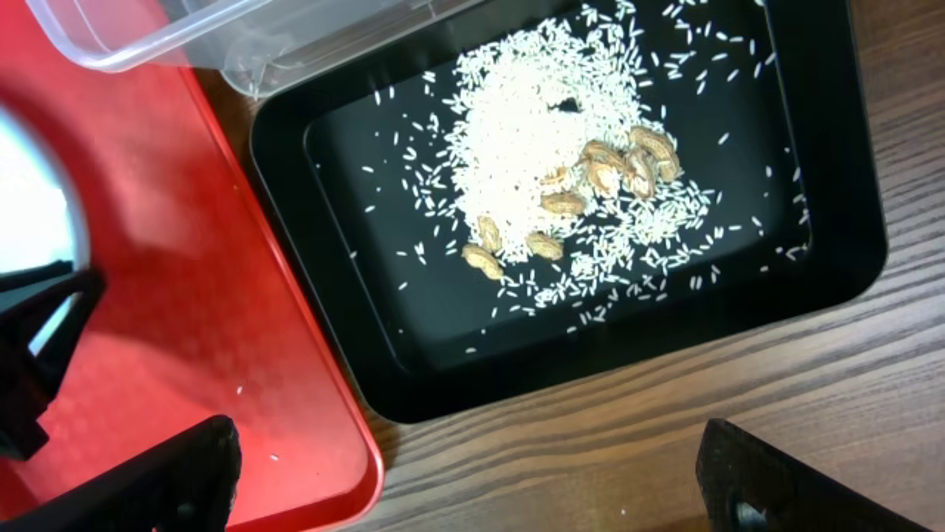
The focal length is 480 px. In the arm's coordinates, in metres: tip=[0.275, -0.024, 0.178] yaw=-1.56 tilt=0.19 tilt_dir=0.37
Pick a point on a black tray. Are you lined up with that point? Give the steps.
Black tray: pixel (792, 117)
Where the gripper would land: (492, 247)
Offset right in the picture ≈ 0.150 m
Offset up in the picture ≈ 0.070 m
Picture right, in the arm's axes = (cos(yaw), sin(yaw)) = (cos(-1.56), sin(-1.56)) = (0.011, -1.000)
Picture up, in the arm's axes = (-sin(yaw), cos(yaw)) = (1.000, 0.011)
Move = offset right × picture right + offset up × picture up = 0.150 × (0.011, -1.000) + 0.070 × (1.000, 0.011) = (0.072, -0.149) m
Target = tip + move = (0.275, -0.024) + (0.072, -0.149) = (0.347, -0.173) m
Length of the move = √(0.072² + (-0.149)²) = 0.165 m
Lined up (within 0.02 m)? 0.165 ≥ 0.02, so no
